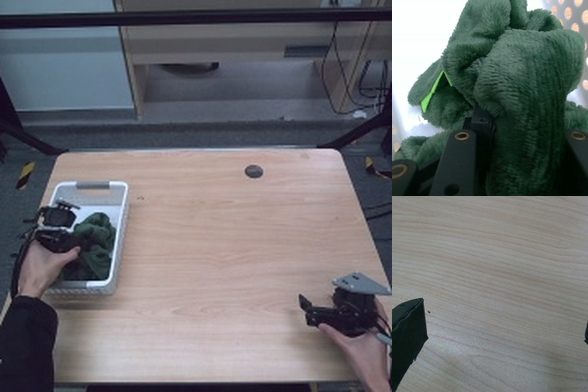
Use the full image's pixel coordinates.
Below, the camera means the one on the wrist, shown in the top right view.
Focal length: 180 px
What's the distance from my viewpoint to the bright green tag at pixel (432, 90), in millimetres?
114 millimetres
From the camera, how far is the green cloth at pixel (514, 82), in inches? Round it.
3 inches
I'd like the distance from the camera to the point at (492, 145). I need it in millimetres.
77 millimetres
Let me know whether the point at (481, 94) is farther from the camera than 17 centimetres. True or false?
False
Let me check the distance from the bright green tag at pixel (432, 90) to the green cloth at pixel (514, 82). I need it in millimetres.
65 millimetres
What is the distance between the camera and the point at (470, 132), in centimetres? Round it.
8 centimetres
